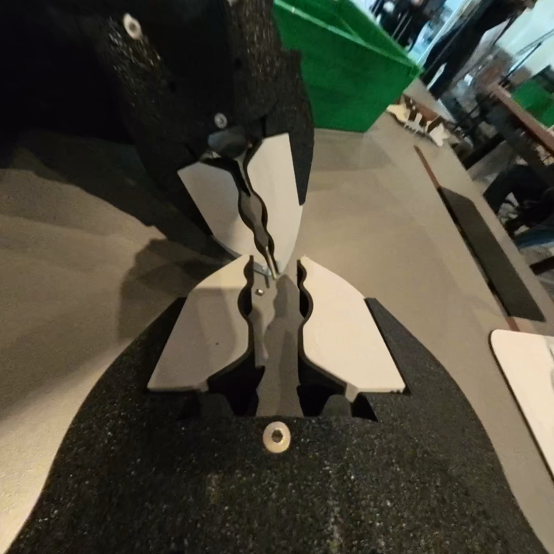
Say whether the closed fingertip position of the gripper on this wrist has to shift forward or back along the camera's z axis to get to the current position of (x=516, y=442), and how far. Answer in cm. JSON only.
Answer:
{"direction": "forward", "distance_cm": 6.3}

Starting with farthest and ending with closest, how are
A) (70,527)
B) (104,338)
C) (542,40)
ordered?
(542,40) > (104,338) > (70,527)

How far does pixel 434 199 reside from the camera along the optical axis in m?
0.39

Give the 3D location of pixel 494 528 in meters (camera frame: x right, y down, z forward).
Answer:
(0.035, 0.041, 0.038)

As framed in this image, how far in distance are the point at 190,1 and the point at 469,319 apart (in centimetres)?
34.7

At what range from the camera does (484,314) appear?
0.932 feet

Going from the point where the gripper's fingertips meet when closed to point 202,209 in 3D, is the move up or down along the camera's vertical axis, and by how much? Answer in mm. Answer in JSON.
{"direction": "up", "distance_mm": 30}

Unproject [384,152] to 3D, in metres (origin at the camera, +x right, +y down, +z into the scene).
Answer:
(0.186, -0.216, 0.403)

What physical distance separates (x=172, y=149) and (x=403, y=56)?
41.4cm

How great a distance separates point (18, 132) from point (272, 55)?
182mm

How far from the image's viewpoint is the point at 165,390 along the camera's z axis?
0.201 feet

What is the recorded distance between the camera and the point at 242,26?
0.312ft

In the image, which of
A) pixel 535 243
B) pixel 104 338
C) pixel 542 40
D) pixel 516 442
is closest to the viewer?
pixel 104 338

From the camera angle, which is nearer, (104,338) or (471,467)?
(471,467)

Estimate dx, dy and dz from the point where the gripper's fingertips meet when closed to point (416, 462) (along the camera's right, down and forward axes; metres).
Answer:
(0.027, 0.046, -0.098)

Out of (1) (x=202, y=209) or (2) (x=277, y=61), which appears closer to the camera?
(2) (x=277, y=61)

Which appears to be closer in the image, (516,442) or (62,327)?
(62,327)

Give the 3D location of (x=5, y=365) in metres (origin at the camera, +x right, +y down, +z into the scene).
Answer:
(-0.122, 0.040, 0.105)

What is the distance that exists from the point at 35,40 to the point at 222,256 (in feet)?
0.50

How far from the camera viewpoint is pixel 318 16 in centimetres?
38.8

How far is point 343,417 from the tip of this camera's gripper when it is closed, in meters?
0.10

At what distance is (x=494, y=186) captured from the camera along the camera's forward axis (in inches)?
71.11

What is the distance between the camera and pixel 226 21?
94 millimetres

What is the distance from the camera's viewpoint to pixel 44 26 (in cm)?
12.3

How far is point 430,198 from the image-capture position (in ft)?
1.27

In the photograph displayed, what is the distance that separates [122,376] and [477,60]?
3.67m

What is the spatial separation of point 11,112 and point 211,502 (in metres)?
0.25
